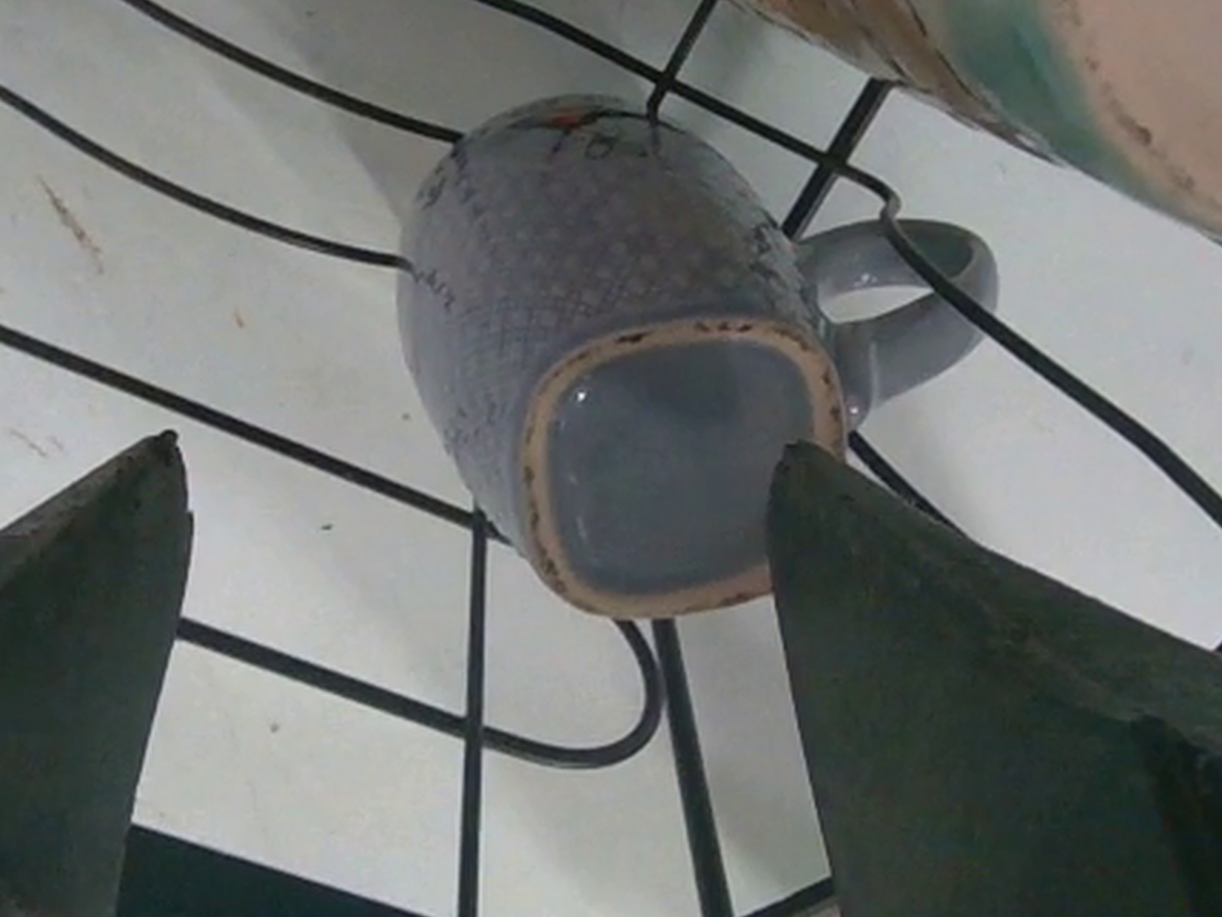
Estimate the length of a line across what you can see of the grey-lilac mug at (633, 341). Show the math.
Actual size ≈ 5.9 cm
Opposite edges: (489, 513), (755, 197)
Apparent size = √((755 - 489)² + (513 - 197)²) = 413 px
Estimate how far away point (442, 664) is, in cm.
31.1
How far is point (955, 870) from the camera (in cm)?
9.3
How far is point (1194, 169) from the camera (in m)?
0.09
